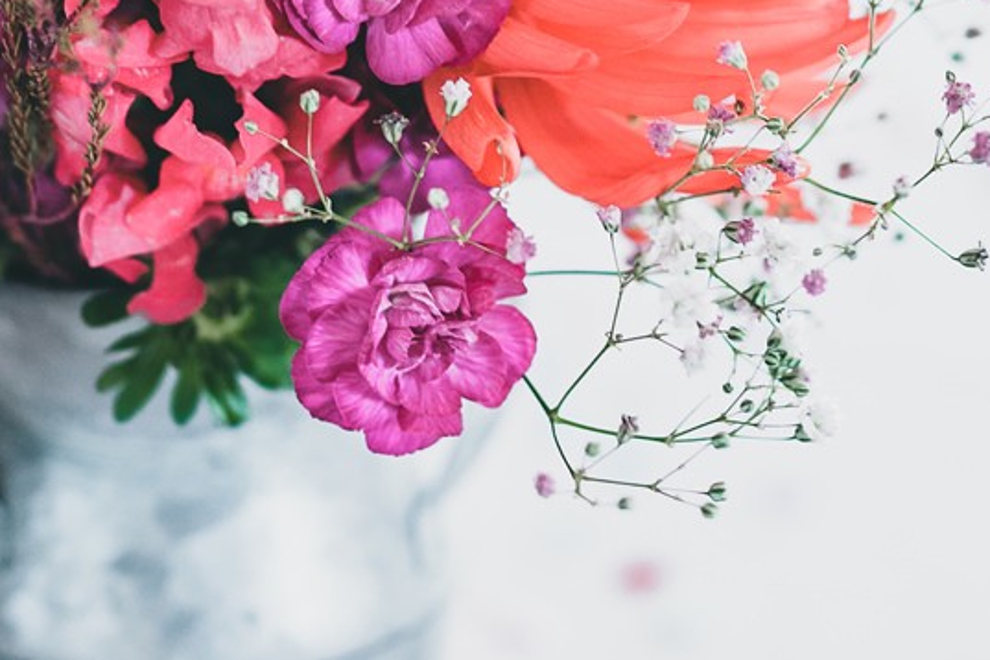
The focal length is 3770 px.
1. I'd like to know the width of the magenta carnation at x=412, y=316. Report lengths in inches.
about 2.0 in
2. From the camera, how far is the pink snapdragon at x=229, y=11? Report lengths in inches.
about 28.1 in
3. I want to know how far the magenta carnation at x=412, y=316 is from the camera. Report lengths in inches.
about 27.6 in
